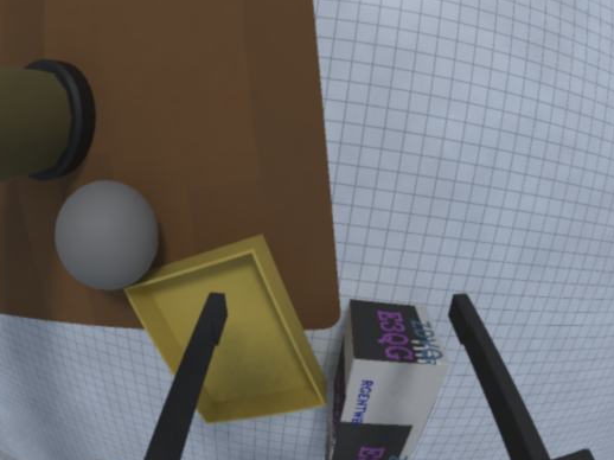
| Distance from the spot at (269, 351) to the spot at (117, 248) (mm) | 136 |
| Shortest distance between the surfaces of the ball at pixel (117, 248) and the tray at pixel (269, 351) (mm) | 5 |
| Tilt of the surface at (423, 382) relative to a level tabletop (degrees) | 0 |
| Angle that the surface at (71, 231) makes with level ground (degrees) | 22 |
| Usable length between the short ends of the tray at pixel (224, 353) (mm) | 126 |
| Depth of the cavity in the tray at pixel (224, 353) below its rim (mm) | 25 |
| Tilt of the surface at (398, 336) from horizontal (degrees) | 90 |
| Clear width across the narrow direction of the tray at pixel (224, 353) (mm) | 98 |
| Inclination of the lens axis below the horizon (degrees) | 72 |
